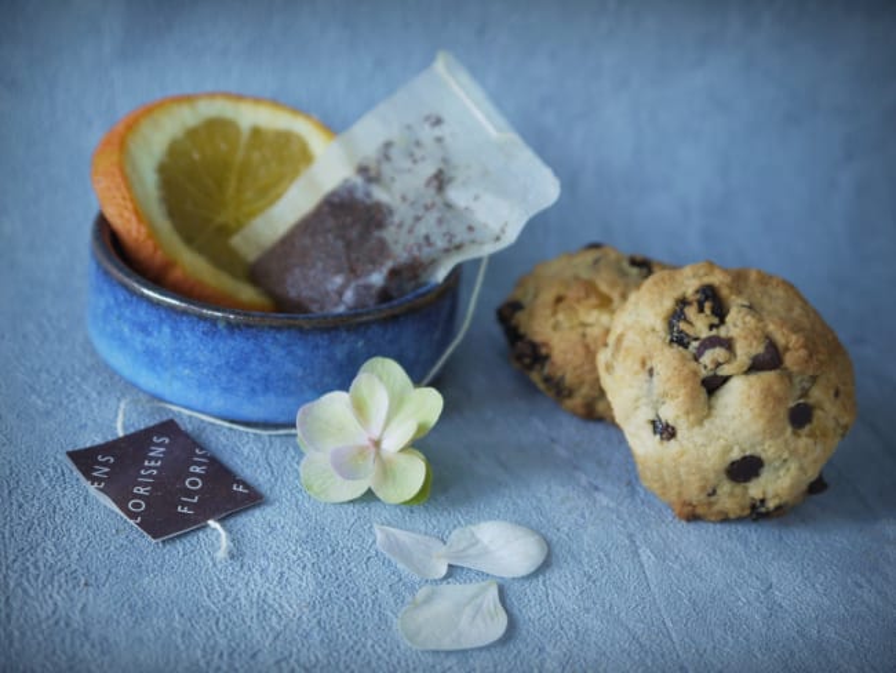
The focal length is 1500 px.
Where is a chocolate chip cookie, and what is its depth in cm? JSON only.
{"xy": [728, 389], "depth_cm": 33.6}
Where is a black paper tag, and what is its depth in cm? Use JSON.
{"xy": [163, 480], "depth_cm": 33.5}
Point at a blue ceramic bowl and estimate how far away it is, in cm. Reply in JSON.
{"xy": [250, 342], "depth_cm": 34.4}
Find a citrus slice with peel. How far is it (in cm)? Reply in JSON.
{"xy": [199, 185], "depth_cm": 39.2}
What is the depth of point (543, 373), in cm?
38.1
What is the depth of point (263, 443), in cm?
35.7
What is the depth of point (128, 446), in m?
0.344
